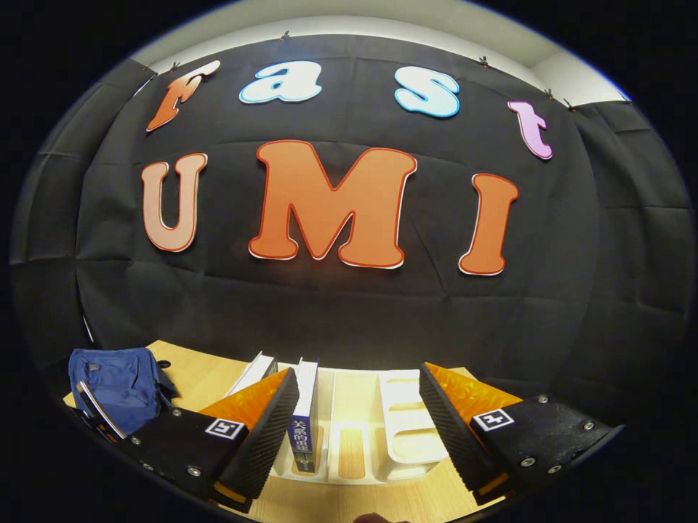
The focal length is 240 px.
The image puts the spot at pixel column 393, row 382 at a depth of 353 millimetres.
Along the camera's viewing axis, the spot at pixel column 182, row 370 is 477 millimetres out.
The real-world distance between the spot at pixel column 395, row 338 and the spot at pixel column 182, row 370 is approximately 636 millimetres.
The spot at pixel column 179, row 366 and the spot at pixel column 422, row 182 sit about 880 millimetres from each other.
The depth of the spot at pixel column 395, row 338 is 580 millimetres.
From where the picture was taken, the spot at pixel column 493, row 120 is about 459 millimetres away.
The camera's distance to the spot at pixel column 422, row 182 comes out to 483 millimetres.
